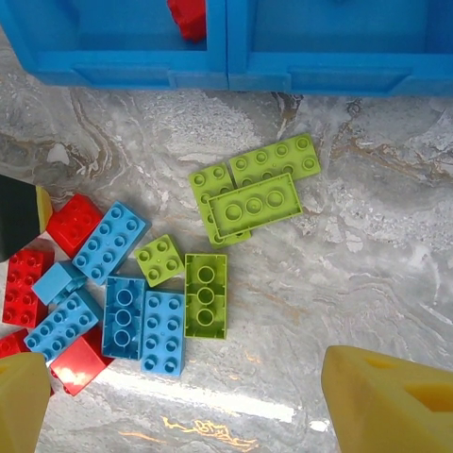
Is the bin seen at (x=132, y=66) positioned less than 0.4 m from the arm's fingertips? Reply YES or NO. YES
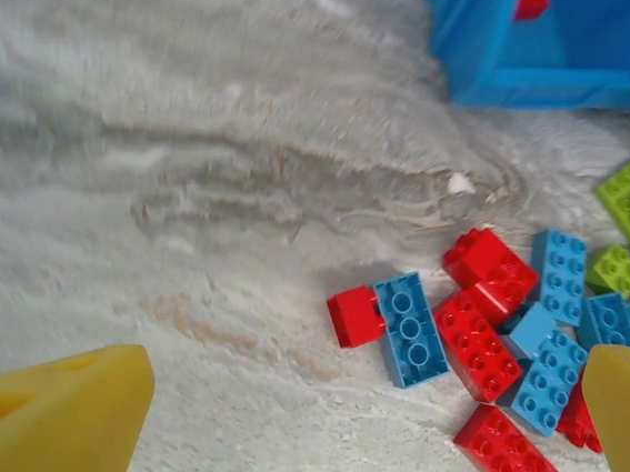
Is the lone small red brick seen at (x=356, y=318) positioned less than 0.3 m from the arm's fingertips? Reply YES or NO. YES
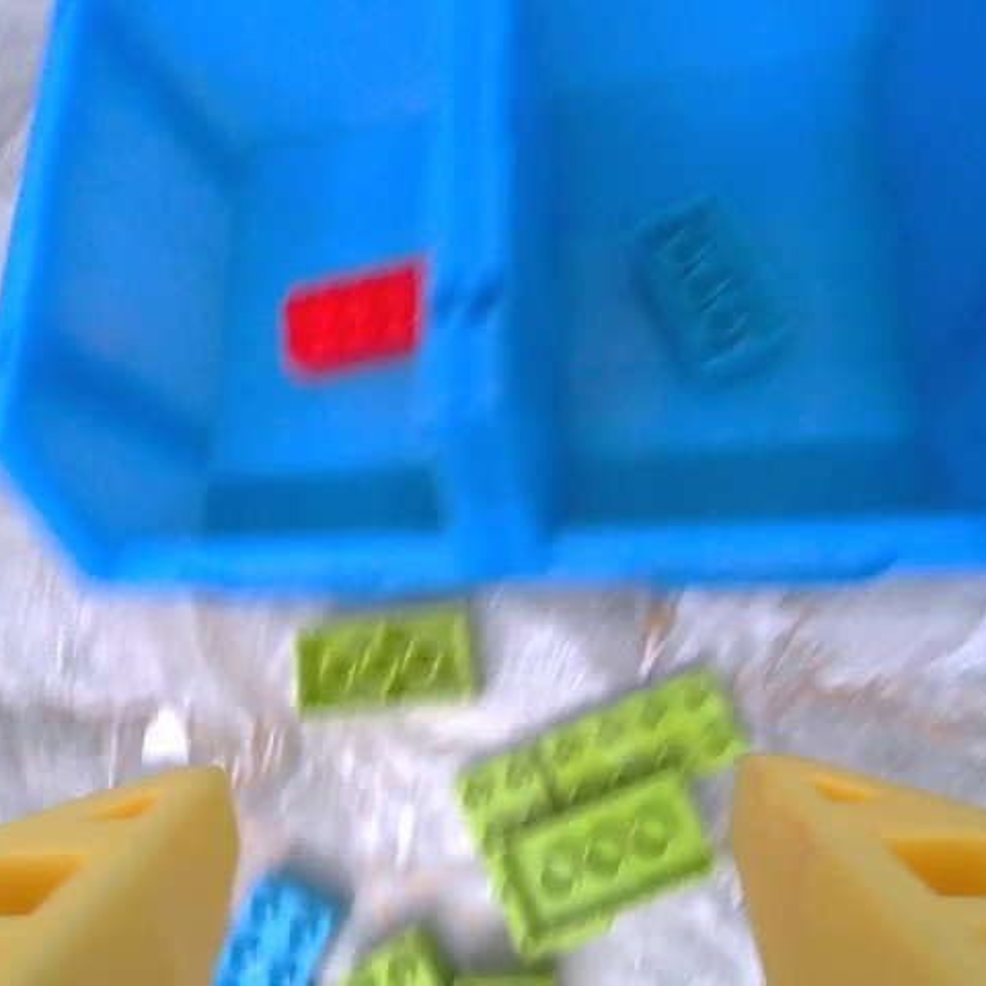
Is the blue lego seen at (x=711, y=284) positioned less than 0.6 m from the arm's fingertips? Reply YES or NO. YES
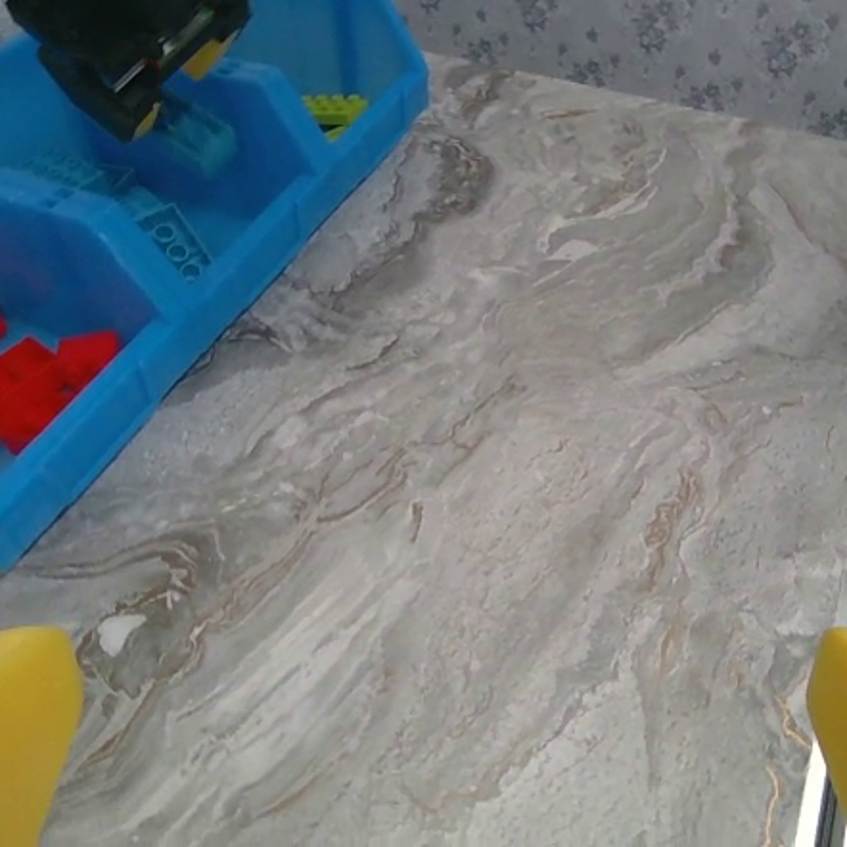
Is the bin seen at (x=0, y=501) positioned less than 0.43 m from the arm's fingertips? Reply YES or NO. YES
